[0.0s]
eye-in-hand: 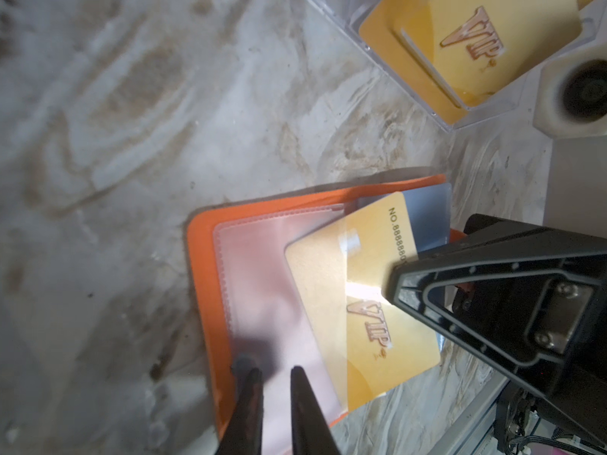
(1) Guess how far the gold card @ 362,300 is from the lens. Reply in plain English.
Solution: The gold card @ 362,300 lies at roughly 11.4 cm from the camera.
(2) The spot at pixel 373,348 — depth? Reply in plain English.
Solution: By my estimate, the spot at pixel 373,348 is 11.8 cm from the camera.
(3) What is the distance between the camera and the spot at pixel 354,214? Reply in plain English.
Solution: Along the camera's viewing axis, the spot at pixel 354,214 is 10.8 cm out.
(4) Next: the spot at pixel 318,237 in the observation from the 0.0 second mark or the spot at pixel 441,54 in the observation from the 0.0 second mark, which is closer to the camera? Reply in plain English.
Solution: Out of the spot at pixel 318,237 in the observation from the 0.0 second mark and the spot at pixel 441,54 in the observation from the 0.0 second mark, closest to the camera is the spot at pixel 318,237 in the observation from the 0.0 second mark.
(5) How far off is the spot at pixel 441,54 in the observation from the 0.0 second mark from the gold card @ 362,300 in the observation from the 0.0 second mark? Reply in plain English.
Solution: distance from the gold card @ 362,300 in the observation from the 0.0 second mark to the spot at pixel 441,54 in the observation from the 0.0 second mark is roughly 10.8 cm
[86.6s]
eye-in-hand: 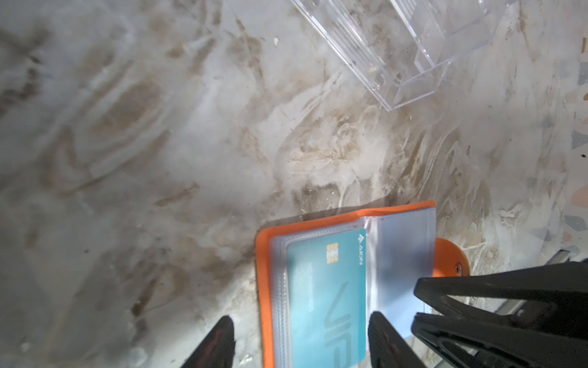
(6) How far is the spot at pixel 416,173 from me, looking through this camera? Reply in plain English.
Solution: Seen from the camera, the spot at pixel 416,173 lies at a depth of 18.7 cm.
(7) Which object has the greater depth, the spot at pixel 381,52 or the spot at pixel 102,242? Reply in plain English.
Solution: Of the two, the spot at pixel 381,52 and the spot at pixel 102,242, the farther is the spot at pixel 381,52.
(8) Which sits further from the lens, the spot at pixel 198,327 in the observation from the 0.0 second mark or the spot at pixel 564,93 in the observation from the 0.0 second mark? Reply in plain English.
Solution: When the spot at pixel 564,93 in the observation from the 0.0 second mark and the spot at pixel 198,327 in the observation from the 0.0 second mark are compared by camera distance, the farther is the spot at pixel 564,93 in the observation from the 0.0 second mark.
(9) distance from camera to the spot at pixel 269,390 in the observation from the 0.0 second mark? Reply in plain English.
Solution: In camera coordinates, the spot at pixel 269,390 in the observation from the 0.0 second mark has a depth of 9.6 cm.
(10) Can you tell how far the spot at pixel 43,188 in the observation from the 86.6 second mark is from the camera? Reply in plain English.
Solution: The estimated depth of the spot at pixel 43,188 in the observation from the 86.6 second mark from the camera is 8.4 cm.
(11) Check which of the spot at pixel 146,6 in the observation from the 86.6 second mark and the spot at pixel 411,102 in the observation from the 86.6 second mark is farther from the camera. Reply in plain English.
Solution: Ranking the spot at pixel 146,6 in the observation from the 86.6 second mark and the spot at pixel 411,102 in the observation from the 86.6 second mark by depth, the farther comes out as the spot at pixel 411,102 in the observation from the 86.6 second mark.
